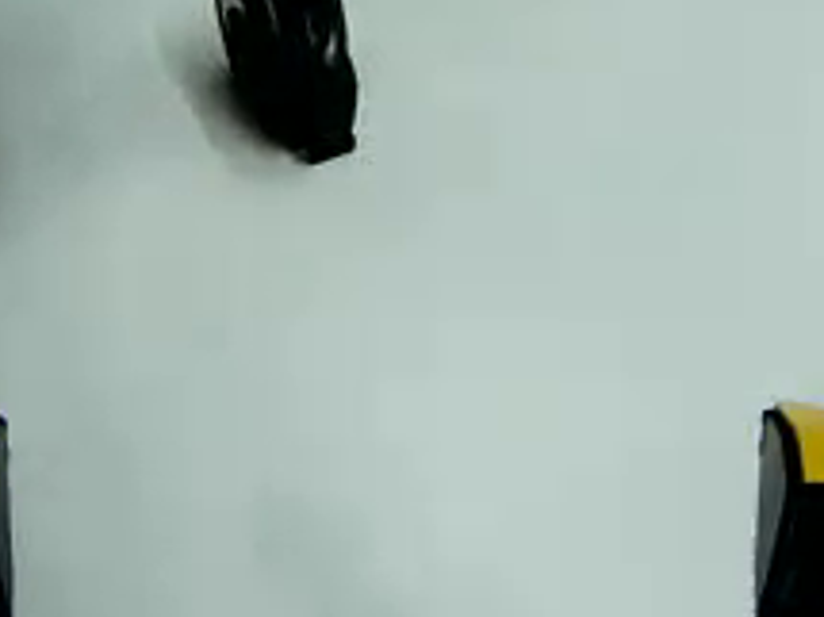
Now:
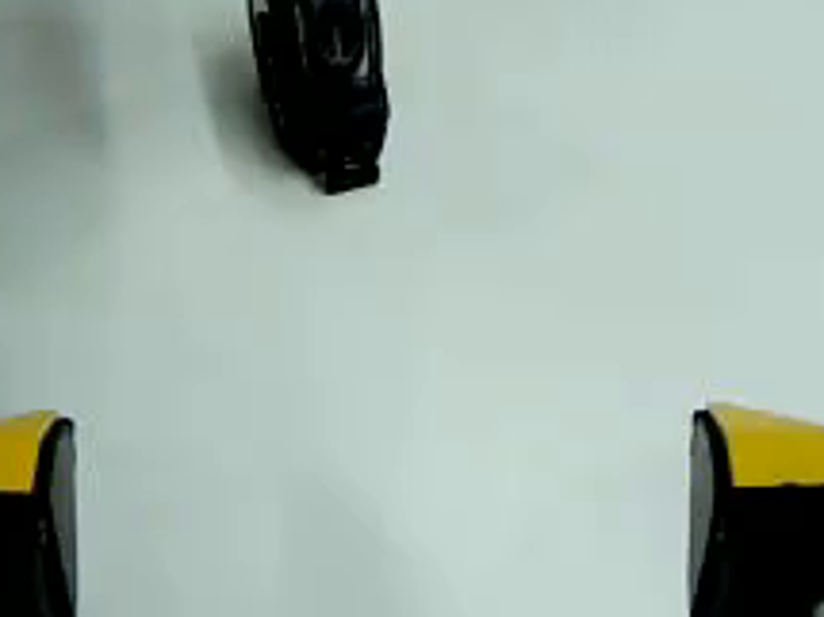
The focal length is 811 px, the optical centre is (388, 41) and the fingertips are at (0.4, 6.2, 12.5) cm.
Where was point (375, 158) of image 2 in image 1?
[350, 128]
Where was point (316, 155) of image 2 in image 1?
[294, 131]
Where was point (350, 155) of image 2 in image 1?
[327, 127]
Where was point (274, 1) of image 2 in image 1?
out of view
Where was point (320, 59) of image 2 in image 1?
[293, 44]
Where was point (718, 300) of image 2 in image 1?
[679, 242]
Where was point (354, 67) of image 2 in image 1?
[323, 47]
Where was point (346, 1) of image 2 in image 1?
out of view
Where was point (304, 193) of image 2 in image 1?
[286, 167]
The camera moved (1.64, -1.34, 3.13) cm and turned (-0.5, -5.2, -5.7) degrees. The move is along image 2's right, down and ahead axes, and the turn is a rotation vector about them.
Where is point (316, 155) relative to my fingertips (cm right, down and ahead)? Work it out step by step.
In image 1: (294, 131)
Lens distortion: small
With the camera's turn undone = (294, 131) rotated by (0.5, 5.2, 5.7) degrees = (360, 117)
Disparity in x = 360 - 316 = 44 px
Pixels from centre = 360 - 388 = -28 px
Depth = (focal length * move right - pixels from centre * move ahead) / disparity = (811 * 1.64 - (-28) * 3.13) / 44 = (1330.04 - (-87.64)) / 44 = 1417.68 / 44 = 32.2 cm
Right of the camera = (x - centre x) * depth / focal length = (316 - 388) * 32.2 / 811 = -2.9 cm
Down from the camera = (y - centre y) * depth / focal length = (155 - 41) * 32.2 / 811 = 4.5 cm
Offset = (right, down, depth) - fingertips = (-2.9, 4.5, 32.2) - (0.4, 6.2, 12.5) = (-3.3, -1.7, 19.7) cm
Would closing now pinch that exact spot? no
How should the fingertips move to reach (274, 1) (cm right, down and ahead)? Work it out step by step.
In image 1: out of view, so can't triangulate
Depth by eye ~ 31.8 cm
Right of the camera = (x - centre x) * depth / focal length = (274 - 388) * 31.8 / 811 = -4.5 cm
Down from the camera = (y - centre y) * depth / focal length = (1 - 41) * 31.8 / 811 = -1.6 cm
Offset = (right, down, depth) - fingertips = (-4.5, -1.6, 31.8) - (0.4, 6.2, 12.5) = (-4.9, -7.8, 19.3) cm
Would closing now pinch that exact spot? no
